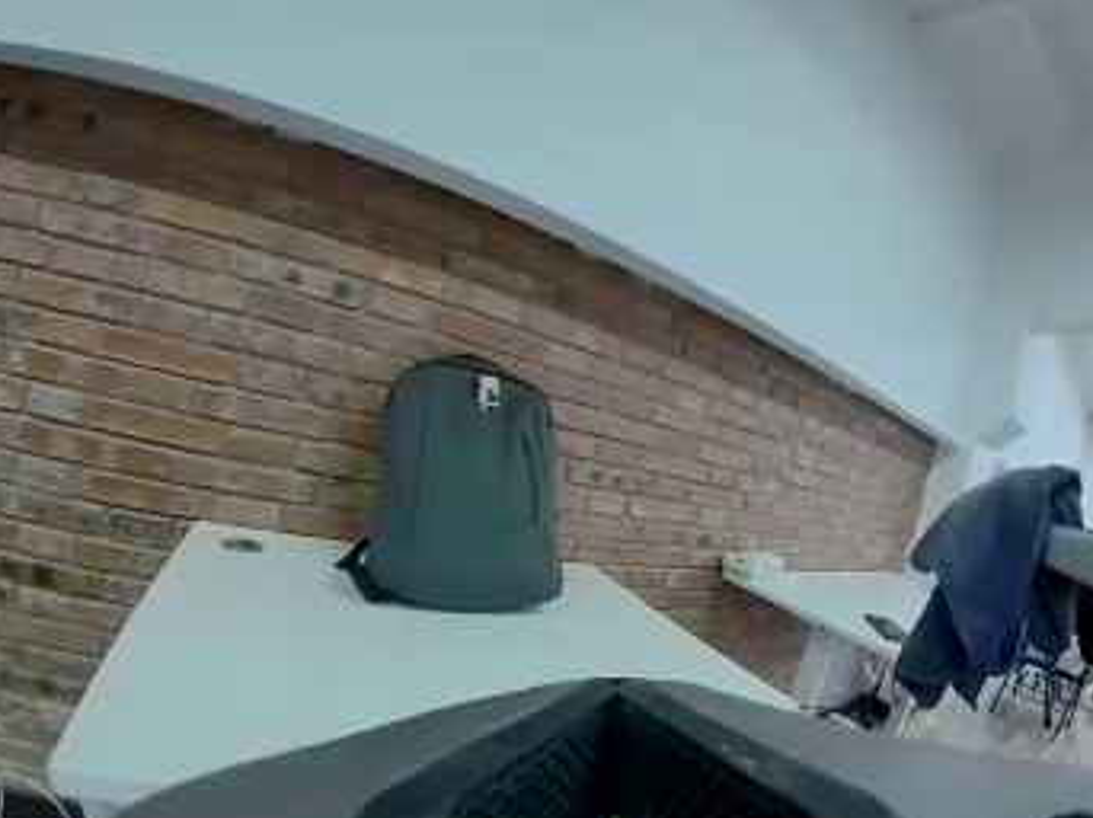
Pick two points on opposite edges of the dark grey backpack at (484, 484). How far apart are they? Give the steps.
True size ≈ 27.2 cm
Endpoints: (375, 484), (554, 484)
Apparent size = 554 - 375 = 179 px
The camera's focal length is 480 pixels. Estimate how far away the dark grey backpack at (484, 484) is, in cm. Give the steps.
Distance = focal length × true size / apparent size = 480 × 27.2 / 179 = 72.9 cm
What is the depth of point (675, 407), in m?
1.169
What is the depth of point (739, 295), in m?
1.041
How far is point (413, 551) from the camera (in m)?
0.611
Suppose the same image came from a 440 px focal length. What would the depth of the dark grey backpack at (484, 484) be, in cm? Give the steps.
Distance = focal length × true size / apparent size = 440 × 27.2 / 179 = 66.9 cm
